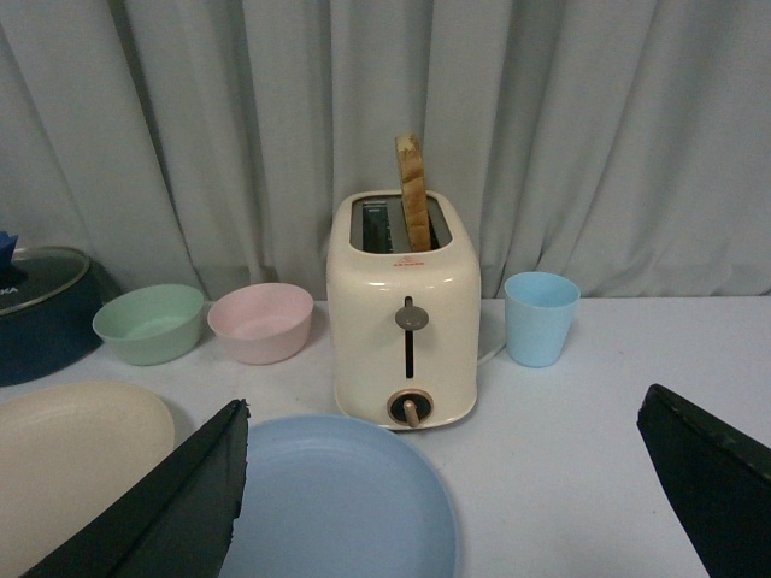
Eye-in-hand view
- EE-frame delta to the blue plate located at (343, 500): 1.6 in left, 10.1 in down and 6.5 in forward
- fingertips to the blue cup located at (547, 325): 15.9 in
